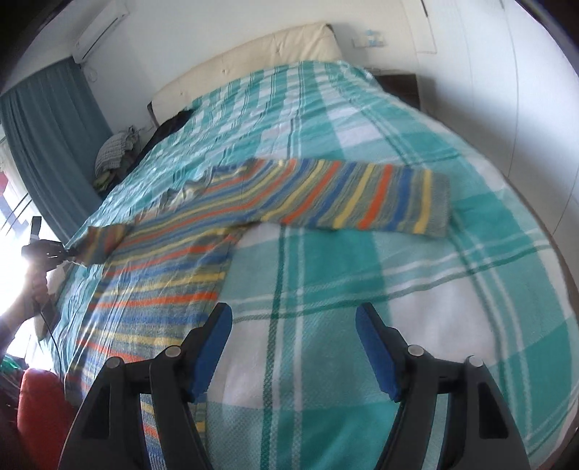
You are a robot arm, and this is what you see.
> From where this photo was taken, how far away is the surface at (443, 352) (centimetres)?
11.6 cm
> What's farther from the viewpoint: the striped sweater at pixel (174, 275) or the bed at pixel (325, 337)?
The striped sweater
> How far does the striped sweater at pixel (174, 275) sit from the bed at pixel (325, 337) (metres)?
0.211 m
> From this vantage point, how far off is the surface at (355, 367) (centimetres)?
13.7 cm
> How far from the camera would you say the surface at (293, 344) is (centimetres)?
16.4 cm
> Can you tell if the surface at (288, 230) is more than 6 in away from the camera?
Yep
